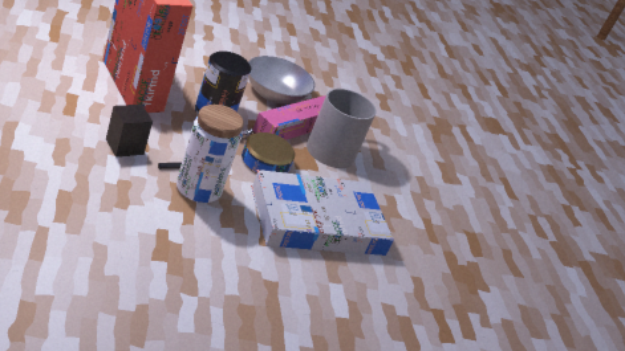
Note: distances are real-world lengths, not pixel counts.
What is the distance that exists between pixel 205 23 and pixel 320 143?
0.459 meters

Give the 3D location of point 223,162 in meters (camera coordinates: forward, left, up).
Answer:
(1.112, 0.128, 0.019)

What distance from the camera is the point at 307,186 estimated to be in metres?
1.220

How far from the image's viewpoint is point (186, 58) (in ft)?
4.831

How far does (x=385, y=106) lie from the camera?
158.3 cm

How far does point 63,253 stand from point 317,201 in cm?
39.2

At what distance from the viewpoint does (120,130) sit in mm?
1151

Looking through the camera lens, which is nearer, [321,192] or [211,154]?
[211,154]

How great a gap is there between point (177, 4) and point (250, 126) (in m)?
0.276

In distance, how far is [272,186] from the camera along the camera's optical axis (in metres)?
1.191

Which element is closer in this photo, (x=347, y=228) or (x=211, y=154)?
(x=211, y=154)

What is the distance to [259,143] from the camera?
1266 mm

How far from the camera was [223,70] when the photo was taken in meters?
1.267

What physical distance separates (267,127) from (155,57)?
22.9cm

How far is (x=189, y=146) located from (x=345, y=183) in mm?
280

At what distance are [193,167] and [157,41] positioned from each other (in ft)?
0.754

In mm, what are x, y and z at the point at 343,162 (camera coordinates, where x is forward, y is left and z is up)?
(1344, -53, 23)

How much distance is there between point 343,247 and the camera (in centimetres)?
117.0

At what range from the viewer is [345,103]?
1372mm

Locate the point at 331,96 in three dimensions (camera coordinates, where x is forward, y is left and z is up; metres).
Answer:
(1.345, -0.033, 0.139)
